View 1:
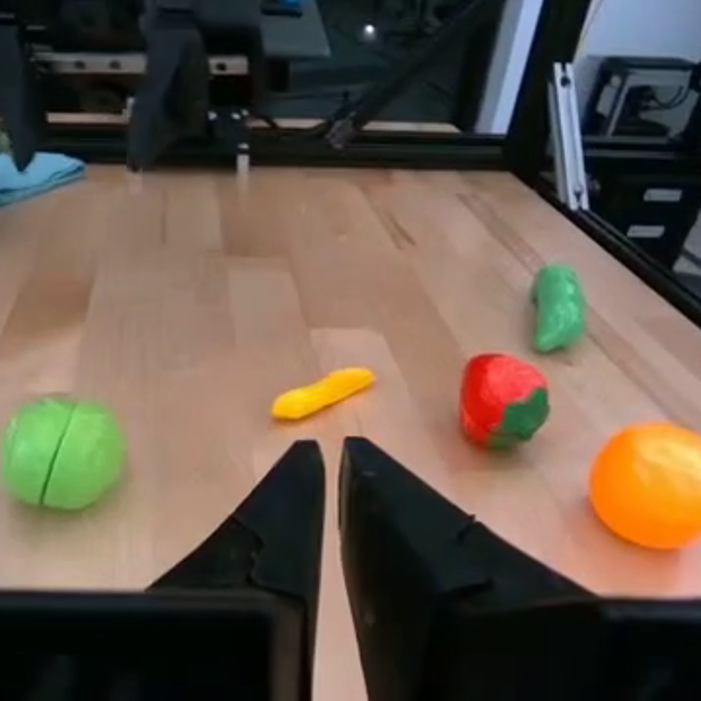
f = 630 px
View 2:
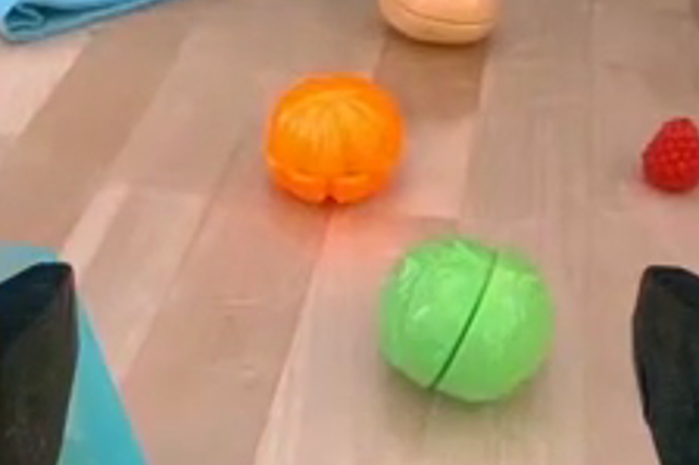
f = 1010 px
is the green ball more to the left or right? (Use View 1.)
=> Left
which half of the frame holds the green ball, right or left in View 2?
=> Right
